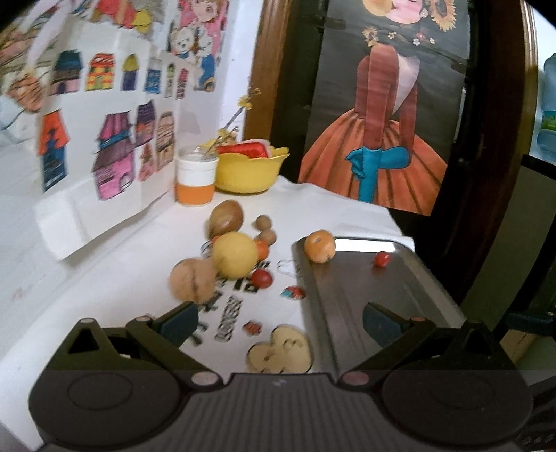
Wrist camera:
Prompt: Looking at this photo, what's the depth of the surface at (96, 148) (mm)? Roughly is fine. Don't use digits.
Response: two hundred thirty-five millimetres

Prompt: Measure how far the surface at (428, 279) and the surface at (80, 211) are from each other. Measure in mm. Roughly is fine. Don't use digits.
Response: four hundred seventy-eight millimetres

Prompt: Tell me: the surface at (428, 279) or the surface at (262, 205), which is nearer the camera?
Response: the surface at (428, 279)

